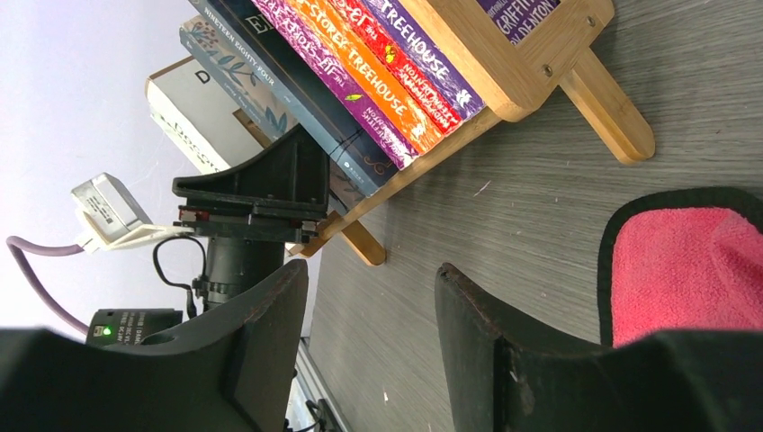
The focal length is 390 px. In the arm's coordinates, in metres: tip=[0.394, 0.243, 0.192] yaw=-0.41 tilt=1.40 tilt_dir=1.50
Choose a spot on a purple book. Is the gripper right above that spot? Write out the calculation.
Purple book: pixel (374, 117)
Spot straight below the gripper: (632, 292)
Offset right in the image ≈ -0.057 m
Offset up in the image ≈ 0.108 m
Image right, in the arm's axes = (cos(yaw), sin(yaw)) = (cos(-0.41), sin(-0.41)) = (0.917, -0.399)
Image up, in the arm's axes = (-sin(yaw), cos(yaw)) = (0.399, 0.917)
Move = offset right * image right + offset up * image up = -0.057 * (0.917, -0.399) + 0.108 * (0.399, 0.917) = (-0.009, 0.122) m
New position = tip + move = (0.394, 0.243) + (-0.009, 0.122) = (0.385, 0.365) m
Length of the move = sqrt((-0.009)^2 + 0.122^2) = 0.122 m
Lined up (within 0.02 m)? 0.122 >= 0.02, so no
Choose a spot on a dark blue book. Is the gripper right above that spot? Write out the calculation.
Dark blue book: pixel (284, 72)
Spot straight below the gripper: (632, 292)
Offset right in the image ≈ -0.094 m
Offset up in the image ≈ 0.150 m
Image right, in the arm's axes = (cos(yaw), sin(yaw)) = (cos(-0.41), sin(-0.41)) = (0.917, -0.399)
Image up, in the arm's axes = (-sin(yaw), cos(yaw)) = (0.399, 0.917)
Move = offset right * image right + offset up * image up = -0.094 * (0.917, -0.399) + 0.150 * (0.399, 0.917) = (-0.026, 0.175) m
New position = tip + move = (0.394, 0.243) + (-0.026, 0.175) = (0.368, 0.418) m
Length of the move = sqrt((-0.026)^2 + 0.175^2) = 0.177 m
Lined up (within 0.02 m)? 0.177 >= 0.02, so no
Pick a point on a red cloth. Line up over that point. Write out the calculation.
Red cloth: pixel (687, 260)
Spot straight below the gripper: (632, 292)
Offset right in the image ≈ 0.032 m
Offset up in the image ≈ 0.012 m
Image right, in the arm's axes = (cos(yaw), sin(yaw)) = (cos(-0.41), sin(-0.41)) = (0.917, -0.399)
Image up, in the arm's axes = (-sin(yaw), cos(yaw)) = (0.399, 0.917)
Move = offset right * image right + offset up * image up = 0.032 * (0.917, -0.399) + 0.012 * (0.399, 0.917) = (0.034, -0.002) m
New position = tip + move = (0.394, 0.243) + (0.034, -0.002) = (0.428, 0.241) m
Length of the move = sqrt(0.034^2 + (-0.002)^2) = 0.034 m
Lined up before moving (within 0.02 m)? 0.034 >= 0.02, so no
